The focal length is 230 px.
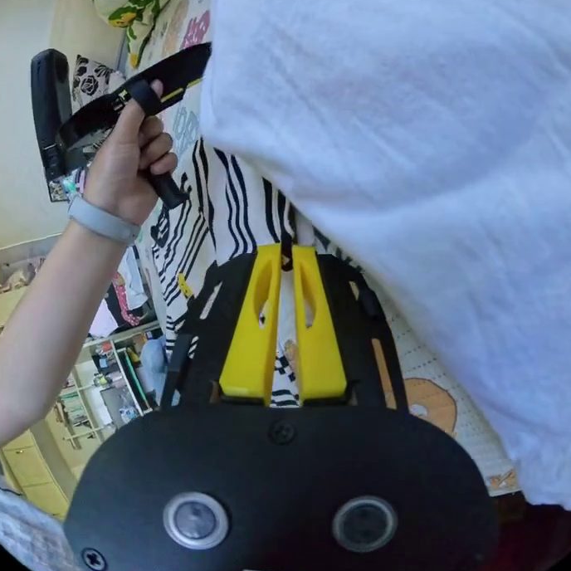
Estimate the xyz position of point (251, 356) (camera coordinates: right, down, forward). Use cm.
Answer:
(-1.1, 2.2, 7.2)

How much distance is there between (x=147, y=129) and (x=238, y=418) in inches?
9.27

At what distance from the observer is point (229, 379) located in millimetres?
66

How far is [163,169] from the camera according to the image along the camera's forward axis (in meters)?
0.193

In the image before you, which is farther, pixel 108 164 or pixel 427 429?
pixel 108 164

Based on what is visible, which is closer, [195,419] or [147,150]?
[195,419]

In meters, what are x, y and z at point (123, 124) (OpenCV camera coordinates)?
(-0.137, -0.128, 0.135)

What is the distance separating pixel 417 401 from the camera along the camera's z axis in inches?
6.30

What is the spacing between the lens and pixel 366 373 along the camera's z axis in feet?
0.218

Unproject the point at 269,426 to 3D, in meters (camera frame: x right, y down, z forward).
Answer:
(-0.004, 0.033, 0.051)

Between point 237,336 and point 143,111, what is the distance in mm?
199

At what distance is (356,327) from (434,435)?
0.142 ft

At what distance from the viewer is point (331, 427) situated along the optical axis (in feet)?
0.164

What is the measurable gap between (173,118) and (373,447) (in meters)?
0.527

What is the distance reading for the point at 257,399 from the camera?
0.064 metres

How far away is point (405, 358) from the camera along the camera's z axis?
159 millimetres

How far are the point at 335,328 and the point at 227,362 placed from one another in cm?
3.7

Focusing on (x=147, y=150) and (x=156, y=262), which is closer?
(x=147, y=150)

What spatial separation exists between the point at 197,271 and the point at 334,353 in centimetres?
37.2

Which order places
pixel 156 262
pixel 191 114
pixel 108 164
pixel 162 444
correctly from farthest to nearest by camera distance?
pixel 156 262
pixel 191 114
pixel 108 164
pixel 162 444

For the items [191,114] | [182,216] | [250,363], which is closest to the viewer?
[250,363]

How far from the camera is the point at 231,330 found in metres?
0.079

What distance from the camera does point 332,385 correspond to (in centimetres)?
6.4
